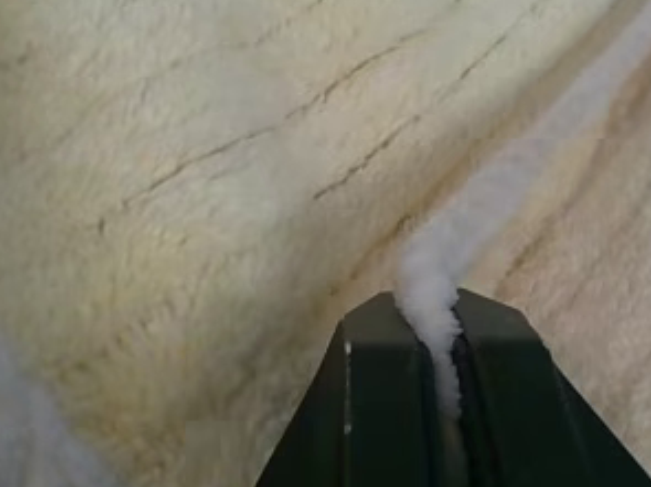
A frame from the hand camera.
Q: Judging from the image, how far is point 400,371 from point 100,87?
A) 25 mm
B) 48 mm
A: B)
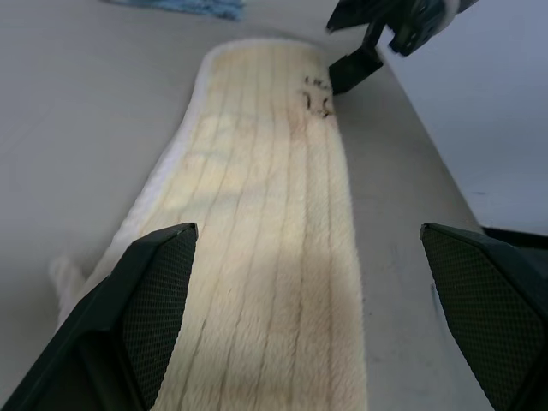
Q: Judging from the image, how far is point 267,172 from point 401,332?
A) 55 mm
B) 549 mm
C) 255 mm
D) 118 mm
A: D)
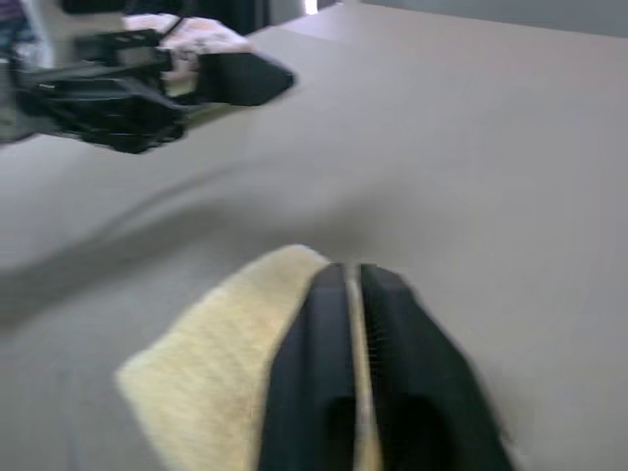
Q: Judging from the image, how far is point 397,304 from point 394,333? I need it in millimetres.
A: 8 mm
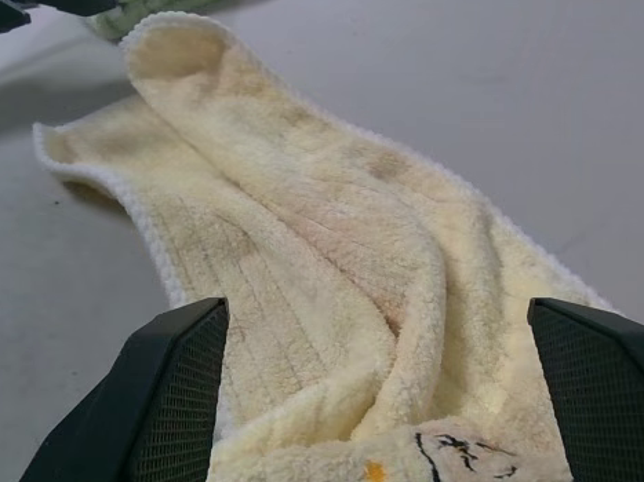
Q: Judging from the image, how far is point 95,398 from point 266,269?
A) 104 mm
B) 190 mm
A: B)
